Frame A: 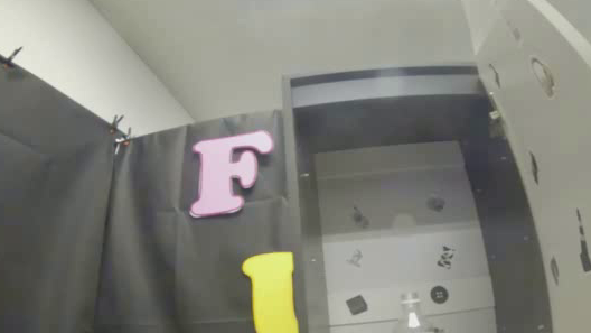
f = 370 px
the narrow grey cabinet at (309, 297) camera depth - 44.0 centimetres
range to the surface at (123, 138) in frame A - 133.9 centimetres
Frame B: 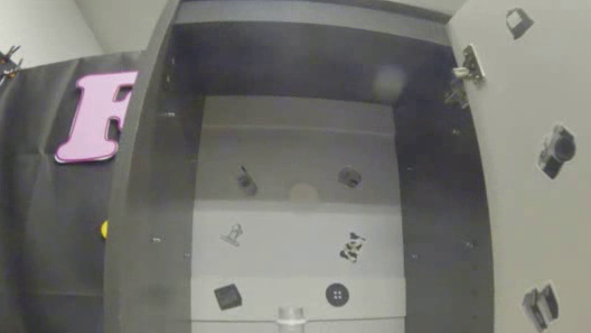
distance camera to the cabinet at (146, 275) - 29.8 centimetres
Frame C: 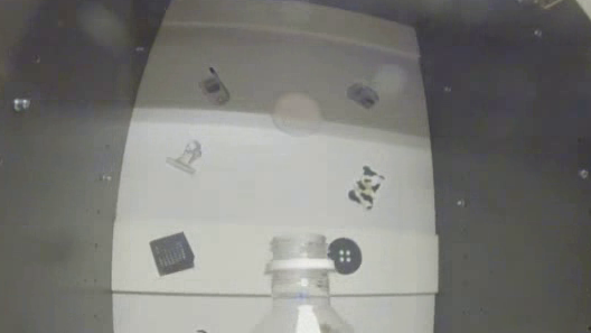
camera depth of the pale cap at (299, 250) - 12.6 centimetres
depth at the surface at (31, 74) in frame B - 89.5 centimetres
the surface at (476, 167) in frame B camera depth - 37.9 centimetres
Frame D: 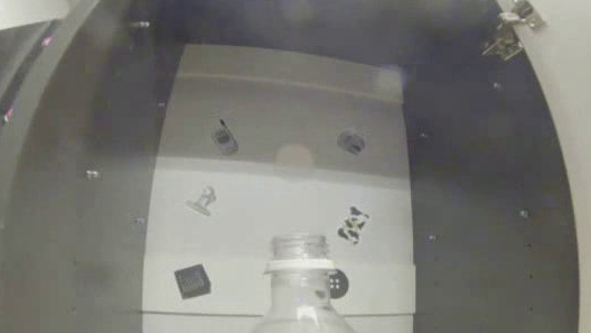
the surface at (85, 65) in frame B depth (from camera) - 92.1 centimetres
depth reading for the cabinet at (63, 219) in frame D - 16.5 centimetres
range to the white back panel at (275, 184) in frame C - 36.8 centimetres
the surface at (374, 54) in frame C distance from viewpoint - 48.2 centimetres
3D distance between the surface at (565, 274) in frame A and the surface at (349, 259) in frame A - 46.0 centimetres
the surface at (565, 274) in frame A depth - 33.4 centimetres
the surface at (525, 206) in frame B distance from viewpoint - 27.3 centimetres
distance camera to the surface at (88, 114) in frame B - 83.3 centimetres
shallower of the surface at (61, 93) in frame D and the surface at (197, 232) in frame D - the surface at (61, 93) in frame D
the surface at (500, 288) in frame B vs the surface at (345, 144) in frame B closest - the surface at (500, 288) in frame B
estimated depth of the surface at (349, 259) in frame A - 72.5 centimetres
